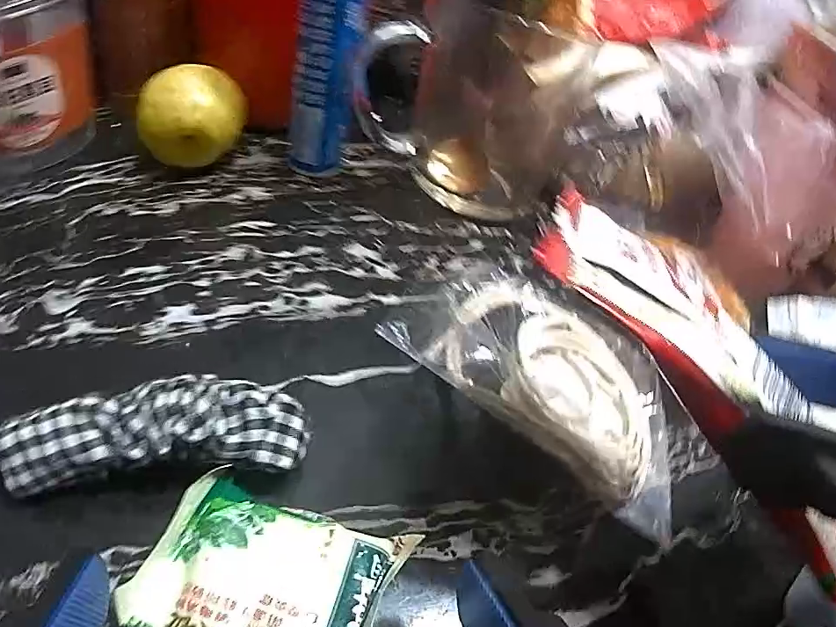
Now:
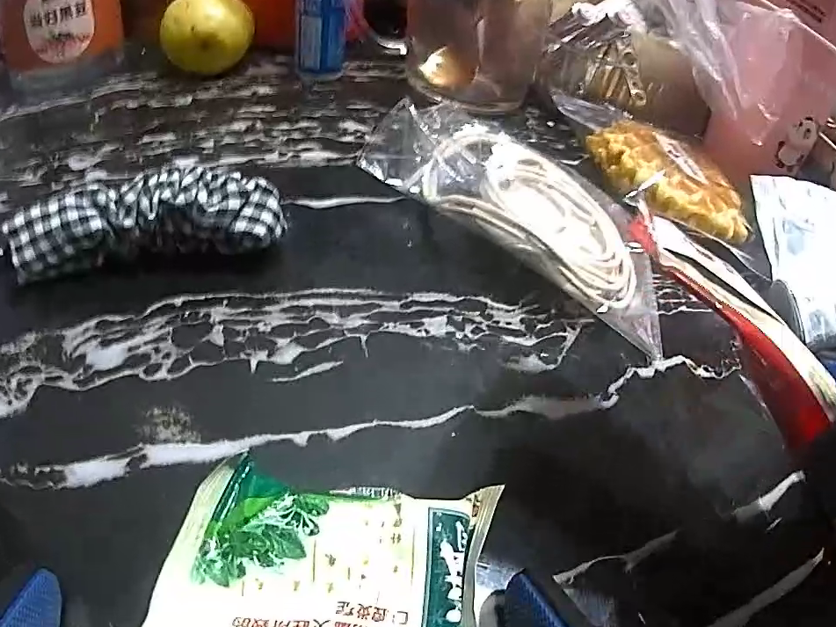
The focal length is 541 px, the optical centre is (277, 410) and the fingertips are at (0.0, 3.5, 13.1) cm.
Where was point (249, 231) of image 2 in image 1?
[273, 463]
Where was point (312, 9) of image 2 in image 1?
[313, 98]
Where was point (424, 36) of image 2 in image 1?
[436, 132]
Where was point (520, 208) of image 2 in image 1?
[548, 389]
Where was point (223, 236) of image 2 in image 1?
[243, 462]
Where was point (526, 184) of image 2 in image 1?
[554, 354]
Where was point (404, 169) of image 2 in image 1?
[424, 334]
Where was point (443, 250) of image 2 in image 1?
[461, 431]
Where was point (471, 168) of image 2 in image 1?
[499, 339]
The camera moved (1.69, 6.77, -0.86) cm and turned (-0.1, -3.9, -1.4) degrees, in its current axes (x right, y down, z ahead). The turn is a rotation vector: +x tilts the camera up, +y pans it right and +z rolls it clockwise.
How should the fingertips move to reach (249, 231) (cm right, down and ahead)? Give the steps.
Match in image 1: (273, 463)
Lens distortion: small
Corrected for the turn = (273, 463) rotated by (0.1, 3.9, 1.4) degrees = (309, 462)
Shift in y = 462 - 231 = 231 px
Pixels from centre = 462 - 410 = 52 px
Depth = (focal length * move down - pixels from centre * move ahead) / shift = (541 * 6.77 - 52 * (-0.86)) / 231 = (3662.57 - (-44.72)) / 231 = 3707.29 / 231 = 16.0 cm
Right of the camera: about -0.9 cm
Down from the camera: about -5.5 cm
From the fingertips = (right, down, depth) - fingertips = (-0.9, -5.5, 16.0) - (0.0, 3.5, 13.1) = (-0.9, -9.0, 2.9) cm
Is that point where the fingertips would close? no
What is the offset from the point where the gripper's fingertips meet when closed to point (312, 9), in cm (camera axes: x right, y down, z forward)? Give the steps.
Match in image 1: (313, 98)
Lens distortion: too large to triangulate
Depth by eye: about 22.8 cm
Right of the camera: about 1.9 cm
Down from the camera: about -21.3 cm
From the fingertips = (right, down, depth) - fingertips = (1.9, -21.3, 22.8) - (0.0, 3.5, 13.1) = (1.9, -24.8, 9.7) cm
Is that point where the fingertips would close? no
